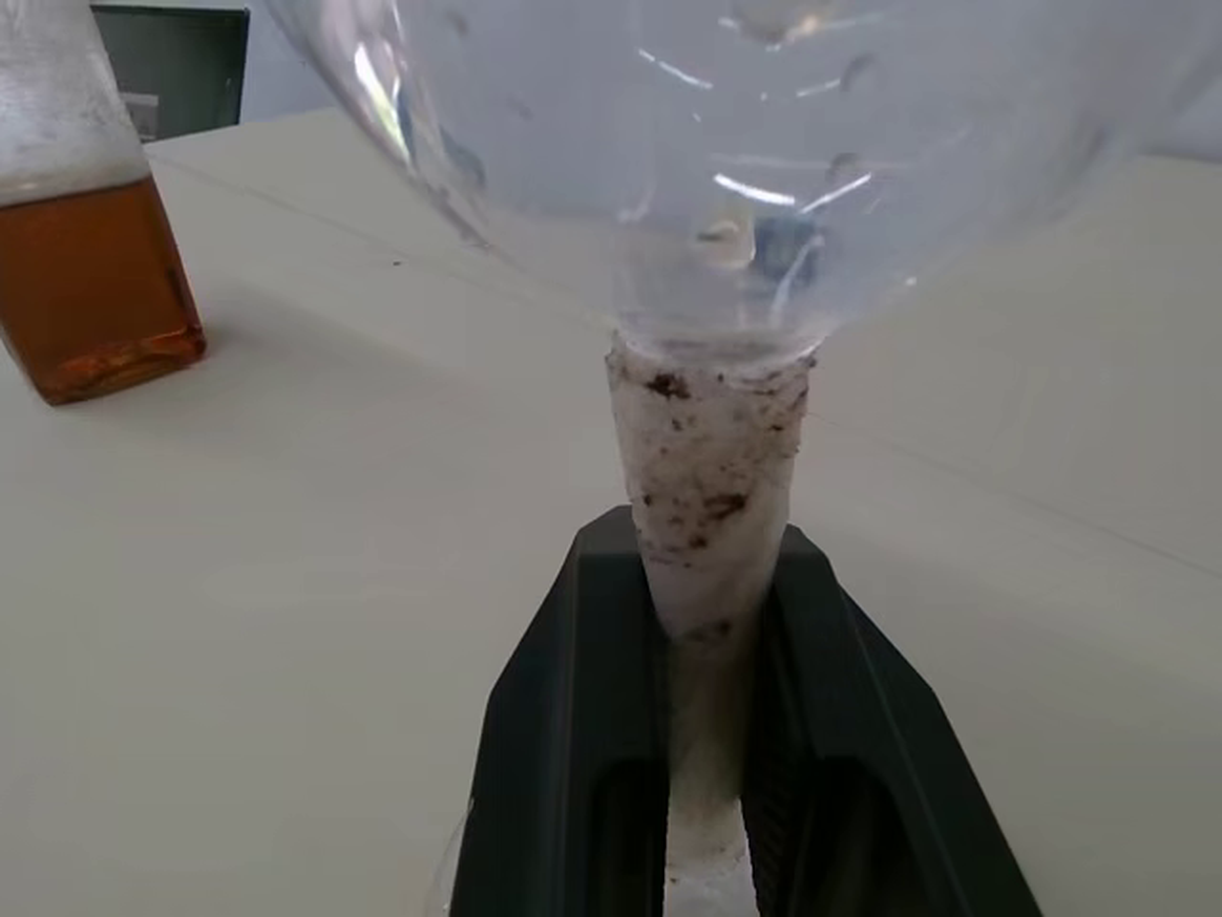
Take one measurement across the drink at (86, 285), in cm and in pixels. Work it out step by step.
Actual span ≈ 6.1 cm
Edges: (59, 197), (118, 388)
Span in pixels = √((118 - 59)² + (388 - 197)²) = 200 px
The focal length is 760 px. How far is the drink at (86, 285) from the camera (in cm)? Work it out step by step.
Depth = focal length × actual span / span in pixels = 760 × 6.1 / 200 = 23.2 cm
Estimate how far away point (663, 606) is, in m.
0.067
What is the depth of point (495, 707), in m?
0.061
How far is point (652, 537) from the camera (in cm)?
6.3
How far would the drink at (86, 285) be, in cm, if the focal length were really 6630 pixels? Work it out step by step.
Depth = focal length × actual span / span in pixels = 6630 × 6.1 / 200 = 202.2 cm
